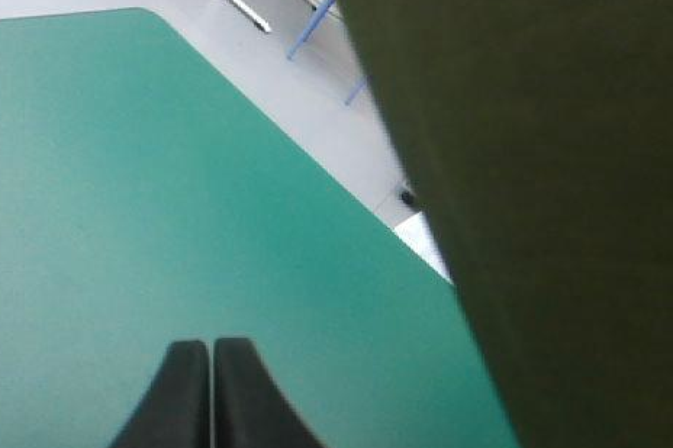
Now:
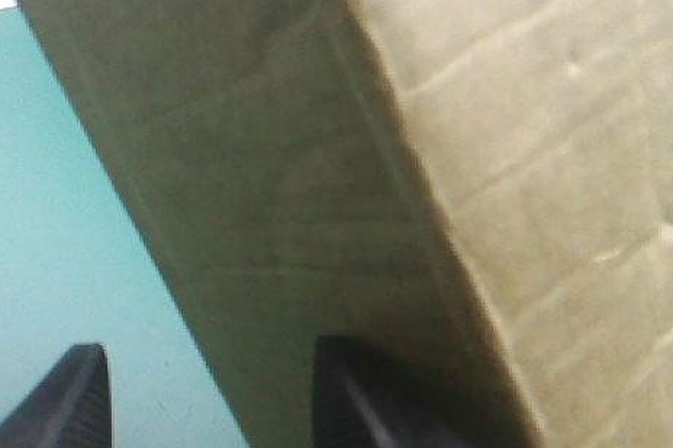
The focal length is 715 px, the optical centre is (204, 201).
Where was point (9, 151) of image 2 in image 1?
[104, 153]
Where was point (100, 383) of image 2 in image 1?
on the gripper
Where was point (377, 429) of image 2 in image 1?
on the gripper
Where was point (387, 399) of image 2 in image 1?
on the gripper
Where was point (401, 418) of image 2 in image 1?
on the gripper
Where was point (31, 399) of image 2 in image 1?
on the gripper
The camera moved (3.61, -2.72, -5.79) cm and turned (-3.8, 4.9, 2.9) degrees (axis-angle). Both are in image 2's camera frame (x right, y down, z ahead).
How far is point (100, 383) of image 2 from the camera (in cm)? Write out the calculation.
In image 1: it moves with the camera, so can't triangulate
Estimated depth ≈ 10.7 cm
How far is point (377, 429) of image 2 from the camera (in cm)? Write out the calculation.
In image 1: it moves with the camera, so can't triangulate
Estimated depth ≈ 8.6 cm
